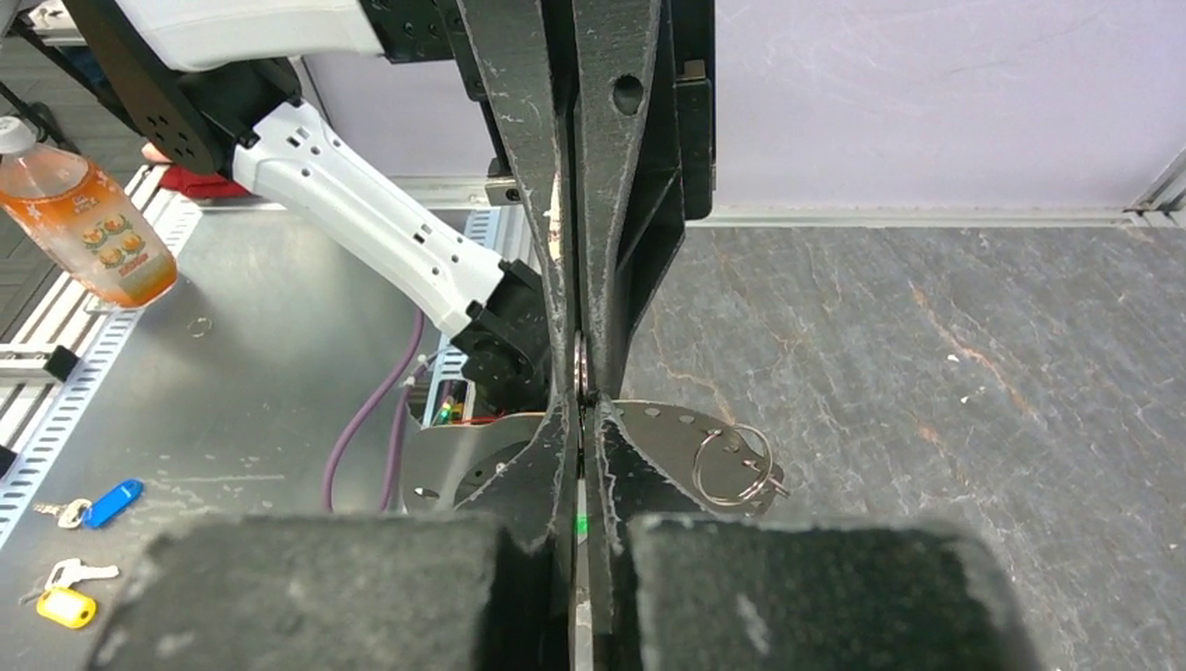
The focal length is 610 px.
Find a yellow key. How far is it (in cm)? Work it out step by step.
Position in the image: (67, 607)
Endpoints: (41, 597), (92, 617)
Apparent size = √((92 − 41)² + (617 − 597)²) = 55 px
True size ≈ 4.5 cm
Distance from the camera = focal length × true size / apparent size = 610 × 4.5 / 55 = 49.9 cm
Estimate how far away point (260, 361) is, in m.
0.61
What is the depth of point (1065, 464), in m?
0.52
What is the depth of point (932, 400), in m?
0.56
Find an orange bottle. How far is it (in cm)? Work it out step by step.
Position in the image: (67, 203)
Endpoints: (41, 246), (109, 178)
Apparent size = √((109 − 41)² + (246 − 178)²) = 96 px
True size ≈ 8.8 cm
Distance from the camera = focal length × true size / apparent size = 610 × 8.8 / 96 = 55.9 cm
